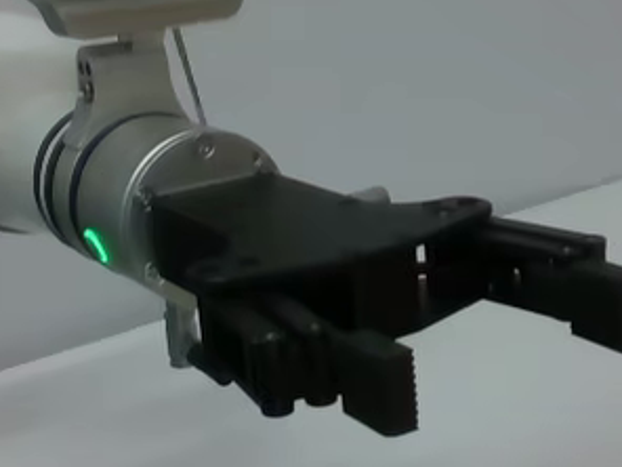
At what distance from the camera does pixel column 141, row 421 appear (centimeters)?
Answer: 70.4 cm
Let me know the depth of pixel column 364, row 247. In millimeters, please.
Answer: 321 mm
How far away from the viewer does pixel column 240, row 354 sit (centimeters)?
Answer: 29.3 cm
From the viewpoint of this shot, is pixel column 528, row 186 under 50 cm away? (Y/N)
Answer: N
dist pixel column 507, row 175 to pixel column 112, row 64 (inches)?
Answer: 20.3 in
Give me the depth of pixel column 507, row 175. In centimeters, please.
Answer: 89.4 cm
